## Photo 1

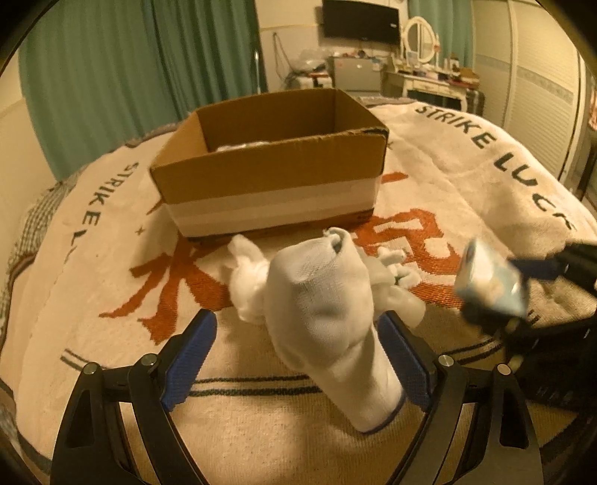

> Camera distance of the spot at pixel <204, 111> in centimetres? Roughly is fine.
Its depth is about 28 cm.
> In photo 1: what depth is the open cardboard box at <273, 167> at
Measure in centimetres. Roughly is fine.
Estimated at 18 cm.
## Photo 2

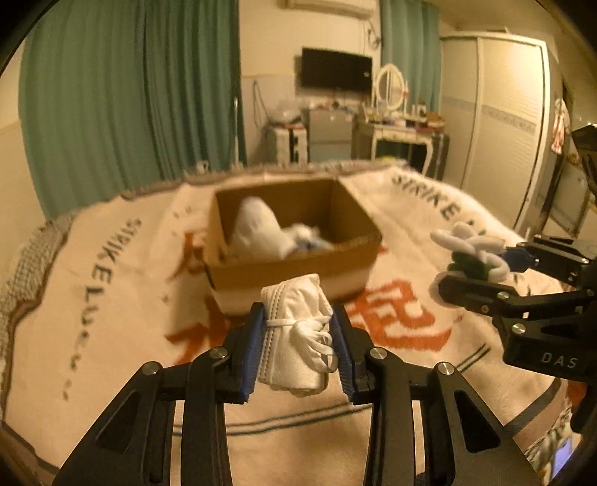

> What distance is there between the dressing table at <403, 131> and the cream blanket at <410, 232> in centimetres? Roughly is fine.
Around 191 cm, point to point.
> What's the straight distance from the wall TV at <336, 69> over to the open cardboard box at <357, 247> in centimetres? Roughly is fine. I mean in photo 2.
That's roughly 222 cm.
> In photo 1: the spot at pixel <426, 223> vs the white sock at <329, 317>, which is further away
Probably the spot at pixel <426, 223>.
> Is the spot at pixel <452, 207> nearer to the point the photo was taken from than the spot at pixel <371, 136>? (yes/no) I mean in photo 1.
no
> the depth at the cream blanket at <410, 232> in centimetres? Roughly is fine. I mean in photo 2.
Depth: 41 cm.
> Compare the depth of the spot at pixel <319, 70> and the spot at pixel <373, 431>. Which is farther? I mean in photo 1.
The more distant is the spot at pixel <319, 70>.
